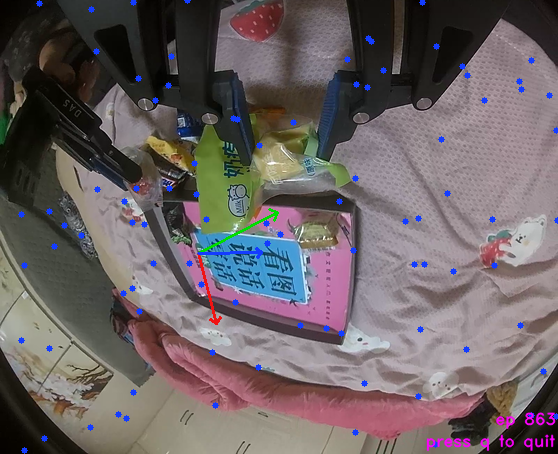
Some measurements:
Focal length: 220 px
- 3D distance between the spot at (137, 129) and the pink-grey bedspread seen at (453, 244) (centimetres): 40.1
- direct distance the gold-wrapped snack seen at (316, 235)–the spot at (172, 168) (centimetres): 18.6
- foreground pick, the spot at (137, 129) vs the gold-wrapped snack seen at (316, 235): gold-wrapped snack seen at (316, 235)
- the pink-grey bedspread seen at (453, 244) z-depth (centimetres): 15.0
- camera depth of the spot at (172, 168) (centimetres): 23.2
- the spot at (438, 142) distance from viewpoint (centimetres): 12.5
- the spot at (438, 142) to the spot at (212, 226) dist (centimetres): 17.1
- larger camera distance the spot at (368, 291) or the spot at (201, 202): spot at (368, 291)
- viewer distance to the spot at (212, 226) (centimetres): 12.5
